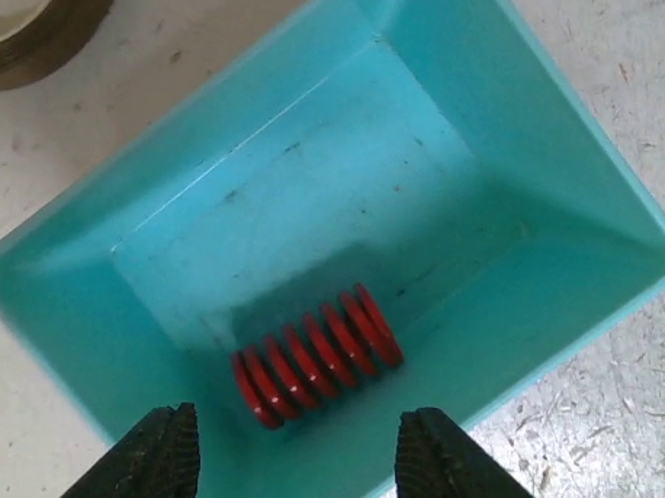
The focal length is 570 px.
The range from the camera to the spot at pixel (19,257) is 13.8cm.
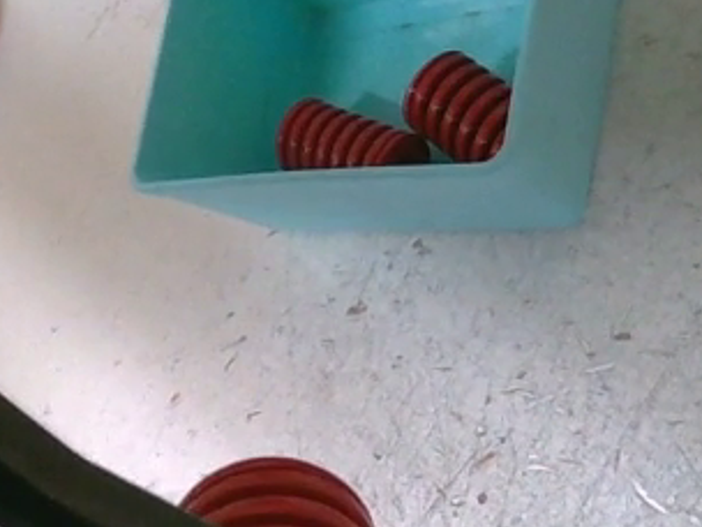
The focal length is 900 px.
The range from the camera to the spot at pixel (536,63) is 25.0cm.
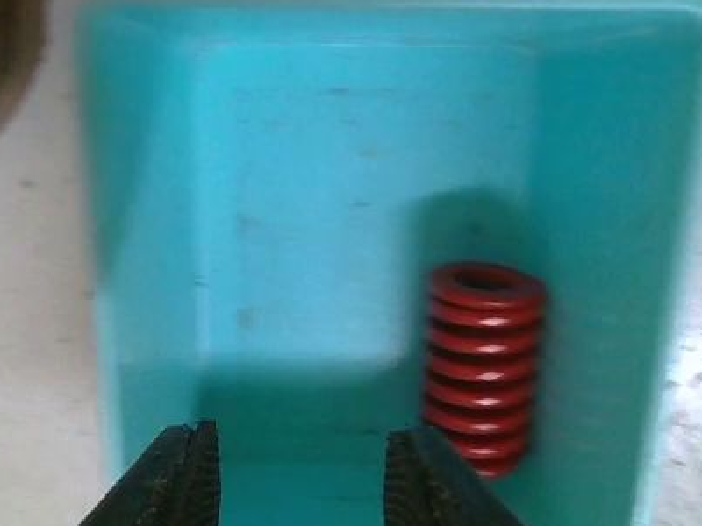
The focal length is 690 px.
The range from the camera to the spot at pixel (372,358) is 20.4cm.
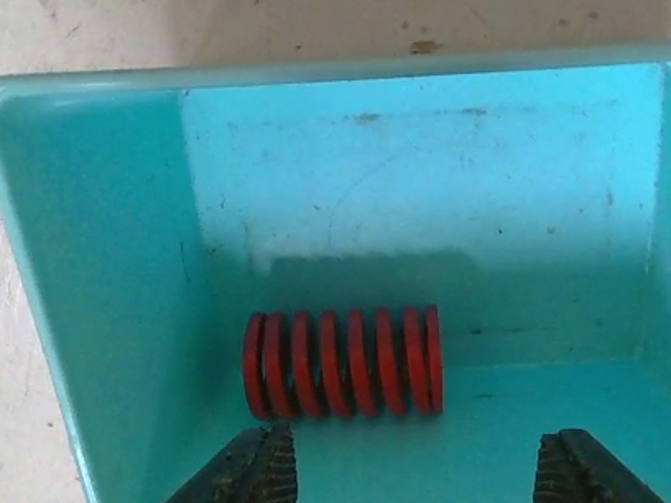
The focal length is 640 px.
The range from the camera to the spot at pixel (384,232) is 18.0cm.
